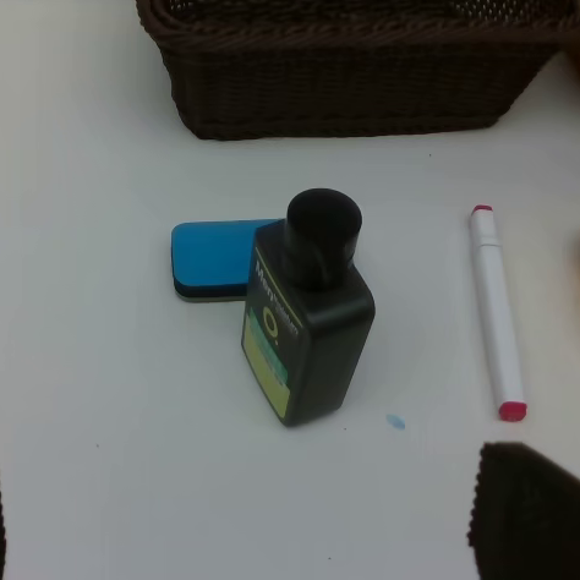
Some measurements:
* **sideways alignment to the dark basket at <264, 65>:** 2.9 cm right
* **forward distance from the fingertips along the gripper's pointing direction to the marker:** 33.0 cm
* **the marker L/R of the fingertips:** right
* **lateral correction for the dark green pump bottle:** right
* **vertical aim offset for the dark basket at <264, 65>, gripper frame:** 2.4 cm up
